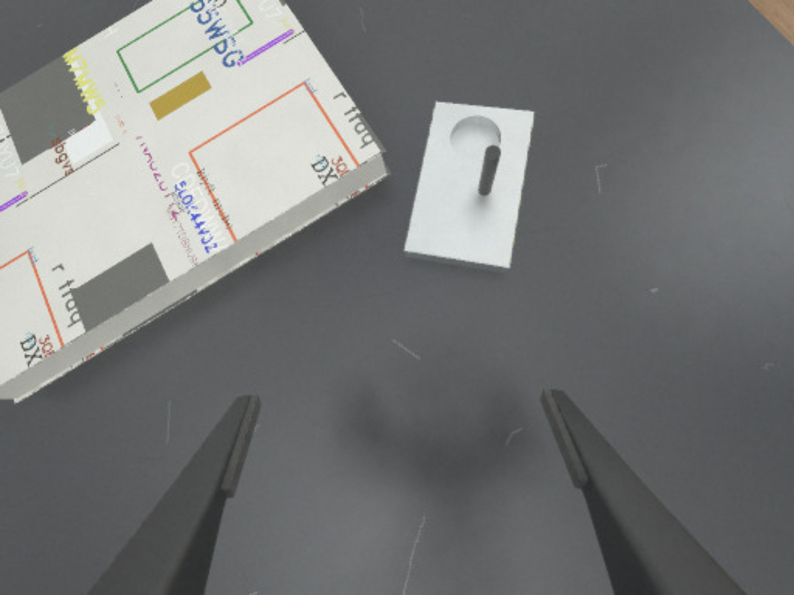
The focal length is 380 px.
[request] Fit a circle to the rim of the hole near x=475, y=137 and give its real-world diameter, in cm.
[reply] 2.3
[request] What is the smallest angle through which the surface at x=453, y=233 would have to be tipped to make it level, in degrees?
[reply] 0
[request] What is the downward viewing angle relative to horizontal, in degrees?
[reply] 77
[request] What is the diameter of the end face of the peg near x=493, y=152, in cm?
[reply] 0.6
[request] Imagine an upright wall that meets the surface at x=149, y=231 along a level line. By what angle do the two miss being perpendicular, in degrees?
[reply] 0
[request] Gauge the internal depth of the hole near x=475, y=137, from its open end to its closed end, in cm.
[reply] 0.6
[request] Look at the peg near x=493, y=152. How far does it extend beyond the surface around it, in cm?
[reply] 3.0
